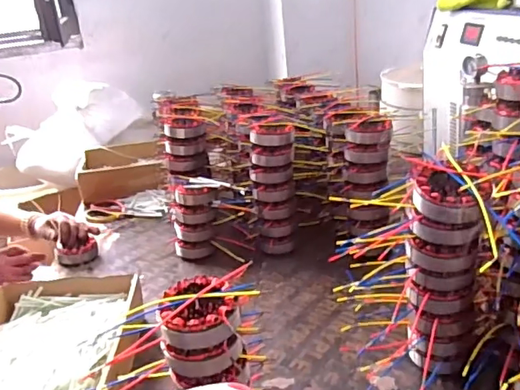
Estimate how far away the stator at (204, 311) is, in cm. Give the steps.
Opposite edges: (157, 313), (239, 313)
Physical size: about 8.9 cm
Size in pixels = 239 - 157 = 82 px
Focal length: about 520 px
Depth = focal length * physical size / size in pixels = 520 * 8.9 / 82 = 56.4 cm
